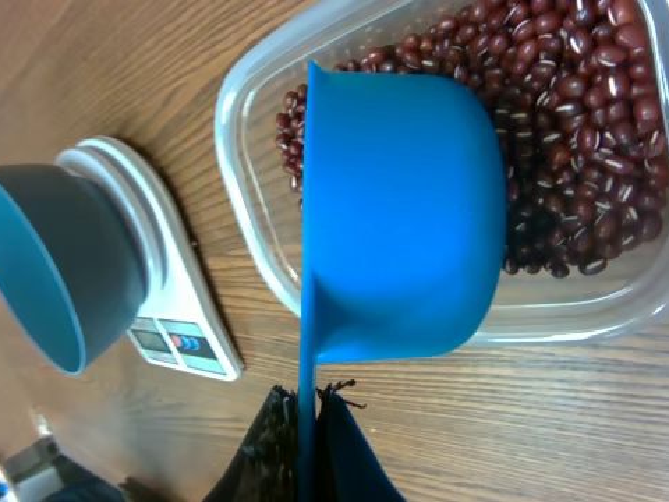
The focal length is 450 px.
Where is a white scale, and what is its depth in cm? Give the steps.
Location: (176, 333)
Opposite edges: (96, 137), (195, 373)
Apparent size = √((195 − 96)² + (373 − 137)²) = 256 px
Actual size ≈ 21.7 cm
Distance = focal length × actual size ÷ apparent size = 450 × 21.7 ÷ 256 = 38.1 cm
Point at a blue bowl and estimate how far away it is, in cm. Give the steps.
Location: (46, 225)
Opposite edges: (11, 166), (110, 343)
Apparent size = √((110 − 11)² + (343 − 166)²) = 203 px
Actual size ≈ 13.5 cm
Distance = focal length × actual size ÷ apparent size = 450 × 13.5 ÷ 203 = 29.9 cm
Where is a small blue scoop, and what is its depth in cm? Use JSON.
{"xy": [406, 183], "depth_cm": 9.9}
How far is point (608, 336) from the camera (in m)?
0.12
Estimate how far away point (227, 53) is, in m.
0.26
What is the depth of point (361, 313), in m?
0.10
